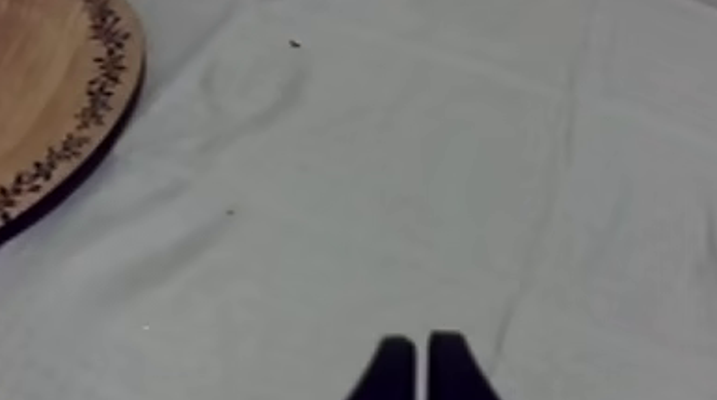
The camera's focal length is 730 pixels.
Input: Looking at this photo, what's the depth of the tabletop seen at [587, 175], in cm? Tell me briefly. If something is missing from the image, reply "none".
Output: 38.3 cm or so.
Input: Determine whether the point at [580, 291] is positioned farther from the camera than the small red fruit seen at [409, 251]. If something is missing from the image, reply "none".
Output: none
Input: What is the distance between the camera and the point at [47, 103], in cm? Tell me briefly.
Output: About 36.0 cm from the camera.
